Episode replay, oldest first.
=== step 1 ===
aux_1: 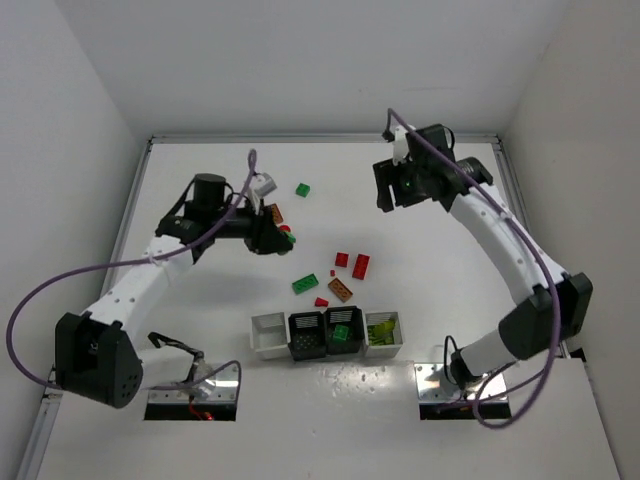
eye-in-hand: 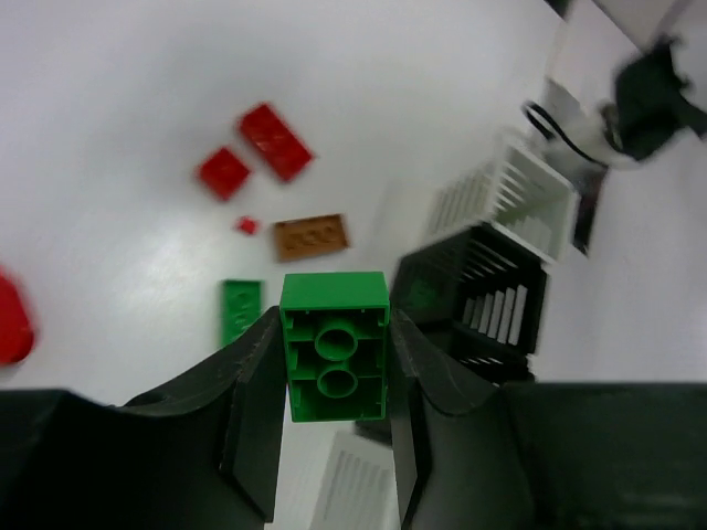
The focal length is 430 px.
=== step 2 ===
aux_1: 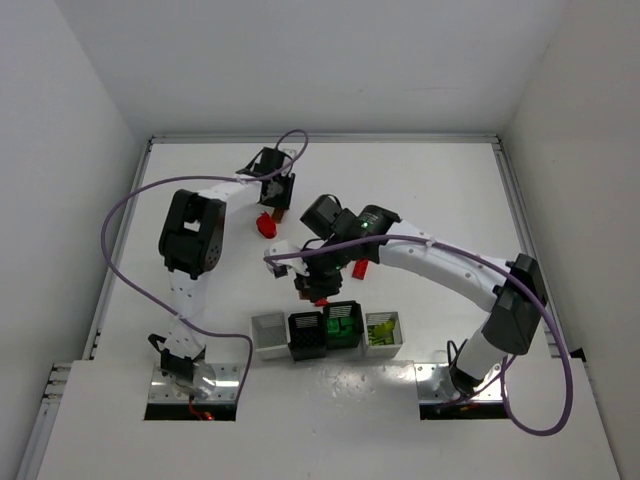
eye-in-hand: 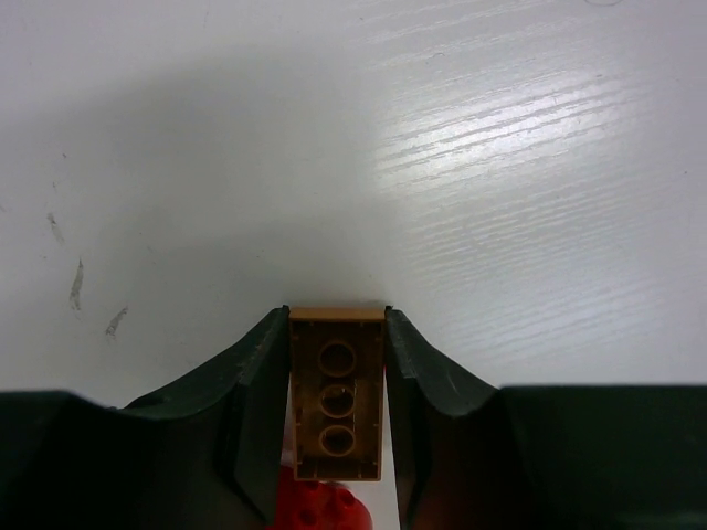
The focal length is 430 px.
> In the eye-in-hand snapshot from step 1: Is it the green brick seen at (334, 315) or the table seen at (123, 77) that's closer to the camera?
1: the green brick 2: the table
1
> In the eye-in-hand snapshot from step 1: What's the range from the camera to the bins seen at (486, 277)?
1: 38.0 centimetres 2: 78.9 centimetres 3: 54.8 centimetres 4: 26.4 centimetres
1
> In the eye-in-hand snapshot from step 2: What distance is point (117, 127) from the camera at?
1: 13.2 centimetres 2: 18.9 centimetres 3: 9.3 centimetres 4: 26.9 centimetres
1
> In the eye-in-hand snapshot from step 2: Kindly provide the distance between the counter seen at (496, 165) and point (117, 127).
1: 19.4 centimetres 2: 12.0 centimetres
2
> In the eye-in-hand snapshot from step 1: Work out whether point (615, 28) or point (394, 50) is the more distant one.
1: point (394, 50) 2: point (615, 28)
2
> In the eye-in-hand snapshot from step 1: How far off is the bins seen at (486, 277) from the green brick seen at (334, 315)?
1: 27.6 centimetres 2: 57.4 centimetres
1
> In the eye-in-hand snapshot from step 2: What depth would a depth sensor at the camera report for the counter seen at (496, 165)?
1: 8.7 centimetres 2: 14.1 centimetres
2
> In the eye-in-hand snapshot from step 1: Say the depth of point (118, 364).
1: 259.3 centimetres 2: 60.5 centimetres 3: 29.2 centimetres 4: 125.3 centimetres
3
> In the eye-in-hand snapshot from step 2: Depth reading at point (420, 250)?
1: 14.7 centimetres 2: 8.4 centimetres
1
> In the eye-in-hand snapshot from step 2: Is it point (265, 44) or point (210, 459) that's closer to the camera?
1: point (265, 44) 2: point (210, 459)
2
